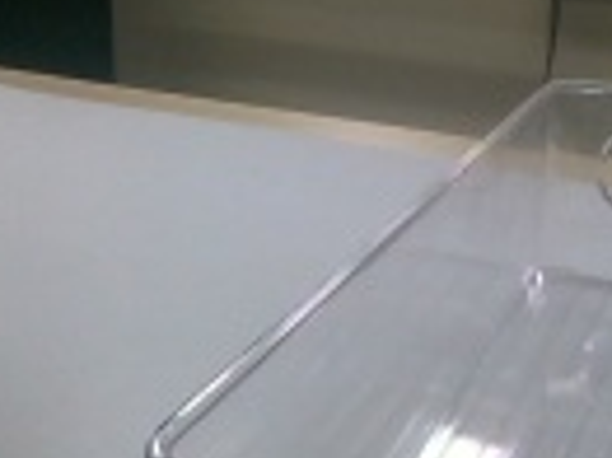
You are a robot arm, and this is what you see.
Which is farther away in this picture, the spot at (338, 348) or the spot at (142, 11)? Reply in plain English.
The farther one is the spot at (142, 11).
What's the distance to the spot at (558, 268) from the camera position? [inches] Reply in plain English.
The depth is 15.0 inches.
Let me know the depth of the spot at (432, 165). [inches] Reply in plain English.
Looks like 19.6 inches.
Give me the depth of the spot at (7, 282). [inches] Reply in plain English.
Approximately 15.1 inches.
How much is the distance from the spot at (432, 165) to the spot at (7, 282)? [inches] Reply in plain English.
~8.4 inches
